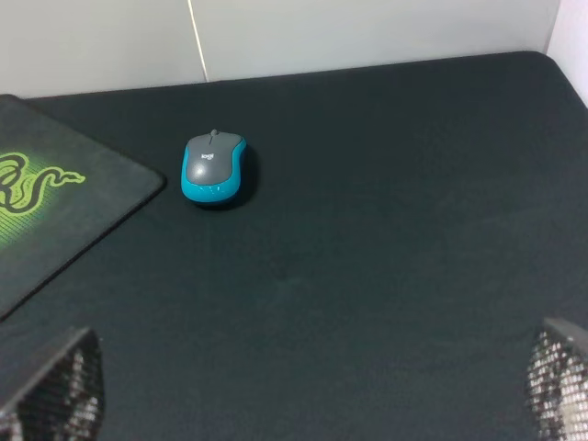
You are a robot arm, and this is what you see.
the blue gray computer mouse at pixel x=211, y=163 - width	53mm.
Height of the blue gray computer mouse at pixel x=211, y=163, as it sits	36mm.
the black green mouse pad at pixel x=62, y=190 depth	536mm.
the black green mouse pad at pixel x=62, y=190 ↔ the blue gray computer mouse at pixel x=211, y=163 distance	154mm.
